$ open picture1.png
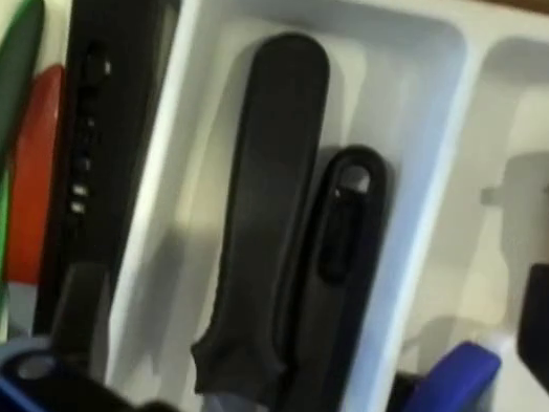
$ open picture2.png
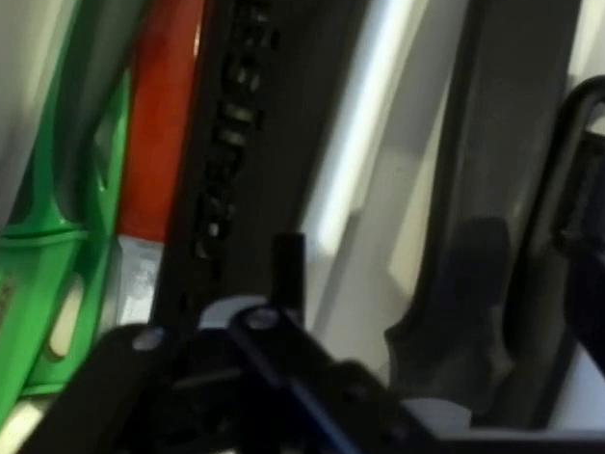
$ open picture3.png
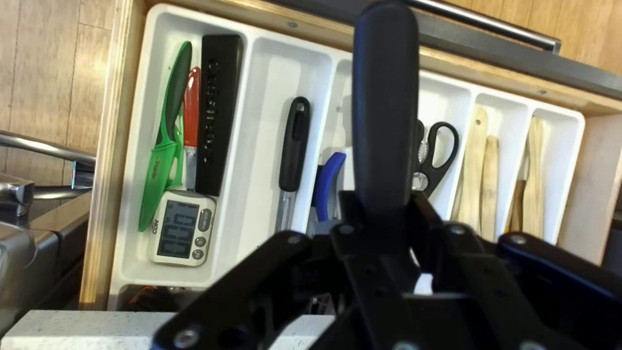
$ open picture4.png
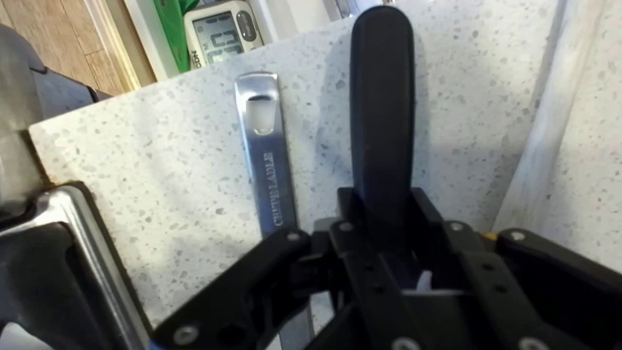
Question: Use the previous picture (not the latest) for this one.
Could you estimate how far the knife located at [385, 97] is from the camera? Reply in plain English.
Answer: Maybe 5.6 in.

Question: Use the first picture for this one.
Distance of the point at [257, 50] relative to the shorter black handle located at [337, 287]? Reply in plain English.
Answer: It comes to 3.6 in.

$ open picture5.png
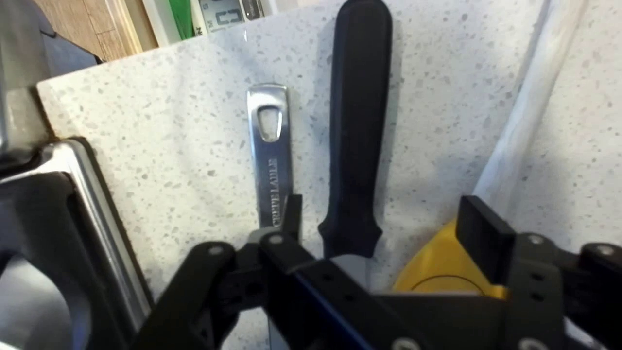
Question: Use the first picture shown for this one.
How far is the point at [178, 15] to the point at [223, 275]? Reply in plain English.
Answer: About 3.7 in apart.

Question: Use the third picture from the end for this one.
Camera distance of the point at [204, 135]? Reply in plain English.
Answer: That's 15.6 in.

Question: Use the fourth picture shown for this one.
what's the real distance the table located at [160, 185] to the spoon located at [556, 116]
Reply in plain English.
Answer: Just about 7.8 in.

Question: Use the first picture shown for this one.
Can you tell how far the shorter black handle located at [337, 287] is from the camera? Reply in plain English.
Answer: Somewhere near 11.1 in.

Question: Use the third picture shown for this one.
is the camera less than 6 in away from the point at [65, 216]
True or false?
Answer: False.

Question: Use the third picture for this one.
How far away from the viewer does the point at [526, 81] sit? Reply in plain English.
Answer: Its depth is about 16.3 in.

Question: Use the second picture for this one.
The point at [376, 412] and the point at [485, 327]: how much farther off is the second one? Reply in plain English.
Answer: 3.8 in.

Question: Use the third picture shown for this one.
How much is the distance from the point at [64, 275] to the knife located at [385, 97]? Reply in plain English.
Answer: Around 14.3 in.

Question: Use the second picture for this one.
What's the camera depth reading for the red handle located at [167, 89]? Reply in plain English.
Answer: Depth: 7.6 in.

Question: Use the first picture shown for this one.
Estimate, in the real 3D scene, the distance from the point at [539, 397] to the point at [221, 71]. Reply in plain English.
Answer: Approximately 6.4 in.

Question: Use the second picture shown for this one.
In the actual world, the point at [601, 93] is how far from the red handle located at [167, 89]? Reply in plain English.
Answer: My estimate is 4.7 in.

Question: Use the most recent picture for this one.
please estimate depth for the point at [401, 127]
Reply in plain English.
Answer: It's roughly 7.8 in from the lens.

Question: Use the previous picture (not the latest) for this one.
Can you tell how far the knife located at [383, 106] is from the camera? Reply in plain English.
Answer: It's roughly 6.2 in from the lens.

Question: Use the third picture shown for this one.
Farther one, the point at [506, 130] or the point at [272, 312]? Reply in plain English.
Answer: The point at [506, 130].

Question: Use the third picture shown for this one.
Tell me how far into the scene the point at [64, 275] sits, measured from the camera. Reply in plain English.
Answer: The depth is 13.6 in.

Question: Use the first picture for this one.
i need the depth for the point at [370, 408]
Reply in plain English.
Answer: Somewhere near 10.3 in.

